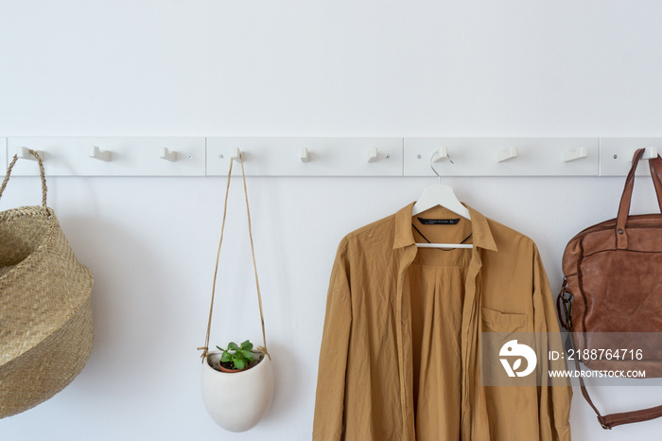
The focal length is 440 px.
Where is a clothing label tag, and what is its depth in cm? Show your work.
Pixel: (438, 221)
Endpoints: (418, 220), (459, 220)
Apparent size = 459 - 418 = 41 px
Actual size ≈ 9.2 cm
Depth = focal length · actual size / apparent size = 440 · 9.2 / 41 = 98.7 cm
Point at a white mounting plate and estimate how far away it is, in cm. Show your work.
Pixel: (120, 156)
Endpoints: (8, 156), (205, 158)
Apparent size = √((205 - 8)² + (158 - 156)²) = 197 px
Actual size ≈ 45.4 cm
Depth = focal length · actual size / apparent size = 440 · 45.4 / 197 = 101.4 cm
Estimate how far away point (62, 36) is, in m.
1.020
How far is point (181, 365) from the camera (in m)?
1.039
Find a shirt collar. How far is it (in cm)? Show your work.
Pixel: (476, 228)
Endpoints: (395, 226), (491, 232)
Apparent size = √((491 - 395)² + (232 - 226)²) = 96 px
Actual size ≈ 20.4 cm
Depth = focal length · actual size / apparent size = 440 · 20.4 / 96 = 93.5 cm
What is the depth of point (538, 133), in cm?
105.2
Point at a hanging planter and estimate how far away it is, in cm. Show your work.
Pixel: (235, 362)
Endpoints: (237, 431), (239, 156)
Apparent size = √((239 - 237)² + (431 - 156)²) = 275 px
Actual size ≈ 57.5 cm
Depth = focal length · actual size / apparent size = 440 · 57.5 / 275 = 92.0 cm
